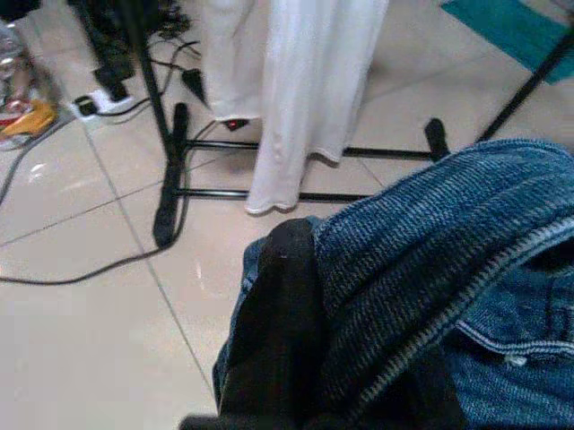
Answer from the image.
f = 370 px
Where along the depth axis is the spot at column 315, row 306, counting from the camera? The spot at column 315, row 306 sits about 6.1 cm away.
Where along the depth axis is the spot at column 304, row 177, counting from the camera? The spot at column 304, row 177 sits about 86.6 cm away.
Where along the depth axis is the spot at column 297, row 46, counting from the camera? The spot at column 297, row 46 sits about 44.2 cm away.
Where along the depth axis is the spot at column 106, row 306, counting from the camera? The spot at column 106, row 306 sits about 68.6 cm away.
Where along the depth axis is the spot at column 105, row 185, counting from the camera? The spot at column 105, row 185 sits about 82.1 cm away.
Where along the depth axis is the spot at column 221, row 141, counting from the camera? The spot at column 221, row 141 sits about 92.1 cm away.
